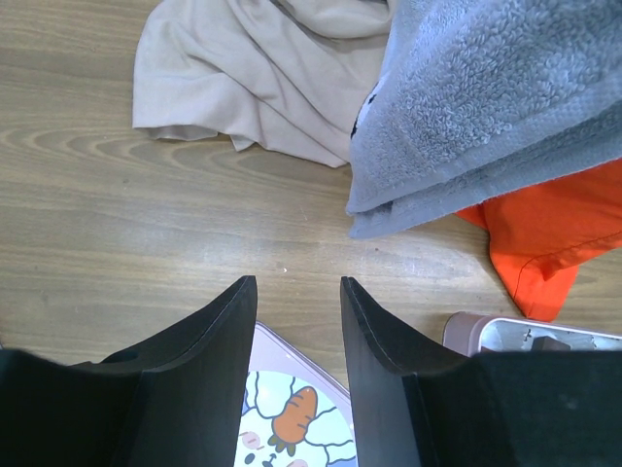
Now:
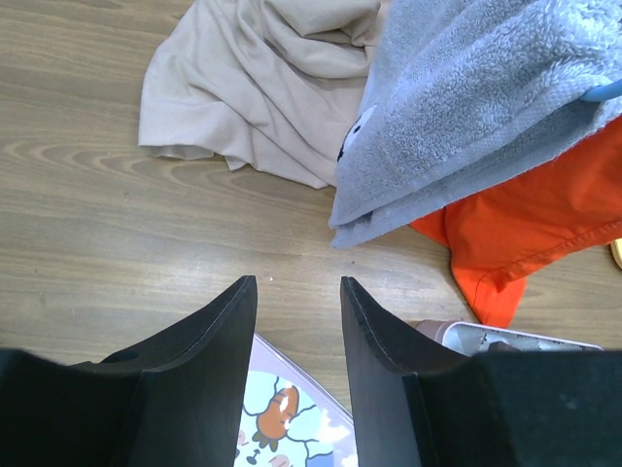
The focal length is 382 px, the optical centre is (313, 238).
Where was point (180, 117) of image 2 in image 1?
[177, 93]
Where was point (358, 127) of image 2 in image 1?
[373, 97]
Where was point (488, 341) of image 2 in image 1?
[532, 336]
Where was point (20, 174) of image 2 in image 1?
[14, 164]
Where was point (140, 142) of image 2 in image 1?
[134, 124]
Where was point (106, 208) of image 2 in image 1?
[105, 198]
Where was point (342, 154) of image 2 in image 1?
[355, 130]
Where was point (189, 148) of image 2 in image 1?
[189, 128]
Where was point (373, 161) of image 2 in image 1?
[389, 141]
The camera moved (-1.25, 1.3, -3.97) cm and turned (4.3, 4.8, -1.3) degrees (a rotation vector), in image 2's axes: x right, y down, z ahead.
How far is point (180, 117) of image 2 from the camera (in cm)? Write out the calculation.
Same point in image 1: (177, 93)
Lens distortion: small
Without the rotation = (177, 93) rotated by (-4.3, -4.8, 1.3) degrees = (147, 117)
Disparity in x = 147 - 180 = -33 px
Pixels from centre = 147 - 313 = -166 px
Depth = (focal length * move right - pixels from centre * move ahead) / disparity = (382 * (-1.25) - (-166) * (-3.97)) / (-33) = (-477.5 - 659.02) / (-33) = -1136.52 / (-33) = 34.4 cm
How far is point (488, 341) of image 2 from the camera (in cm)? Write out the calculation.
Same point in image 1: (532, 336)
Lens distortion: small
Without the rotation = (532, 336) rotated by (-4.3, -4.8, 1.3) degrees = (493, 367)
Disparity in y = 367 - 341 = 26 px
Pixels from centre = 367 - 238 = 129 px
Depth = (focal length * move down - pixels from centre * move ahead) / disparity = (382 * 1.3 - 129 * (-3.97)) / 26 = (496.6 - (-512.13)) / 26 = 1008.73 / 26 = 38.8 cm
